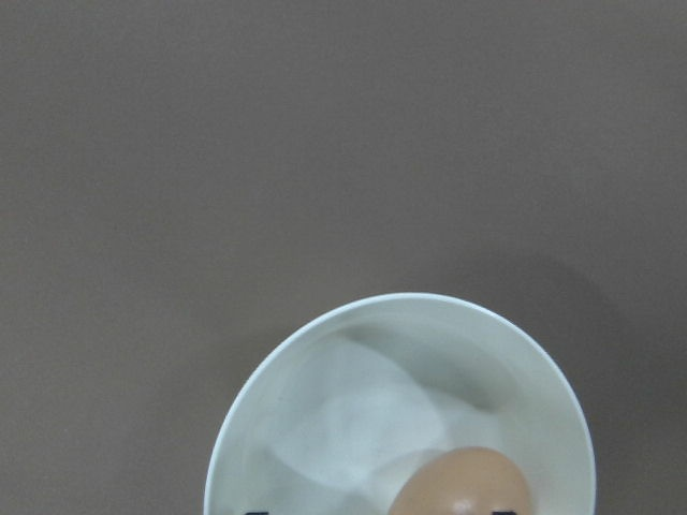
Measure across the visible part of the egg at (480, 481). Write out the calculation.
Physical span ~ 4.0 cm
Endpoints: (408, 481), (526, 481)
Apparent span = 526 - 408 = 118 px
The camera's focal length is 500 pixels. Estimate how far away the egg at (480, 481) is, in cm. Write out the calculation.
Distance = focal length * physical span / apparent span = 500 * 4.0 / 118 = 16.9 cm
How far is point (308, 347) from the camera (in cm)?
18.3
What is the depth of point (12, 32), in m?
0.179
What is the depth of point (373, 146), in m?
0.196
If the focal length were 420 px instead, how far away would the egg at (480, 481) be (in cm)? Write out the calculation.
Distance = focal length * physical span / apparent span = 420 * 4.0 / 118 = 14.2 cm
